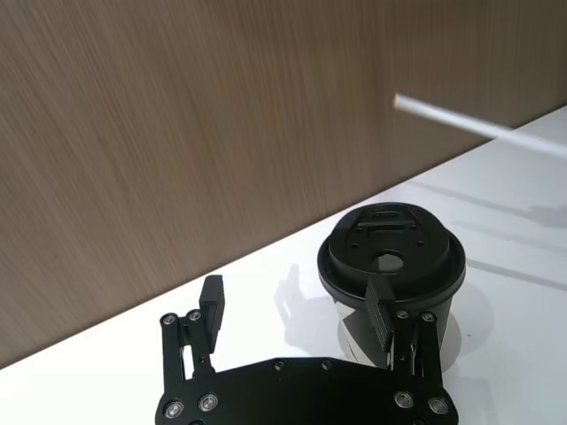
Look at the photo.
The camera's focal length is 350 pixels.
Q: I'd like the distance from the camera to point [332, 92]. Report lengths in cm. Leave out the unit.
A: 36.1
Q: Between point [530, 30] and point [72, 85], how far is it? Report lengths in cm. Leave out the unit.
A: 53.4
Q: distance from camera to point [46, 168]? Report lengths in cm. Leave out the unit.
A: 28.3
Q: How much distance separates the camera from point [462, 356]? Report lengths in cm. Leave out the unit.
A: 26.2
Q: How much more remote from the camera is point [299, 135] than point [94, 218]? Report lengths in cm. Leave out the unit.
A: 5.0
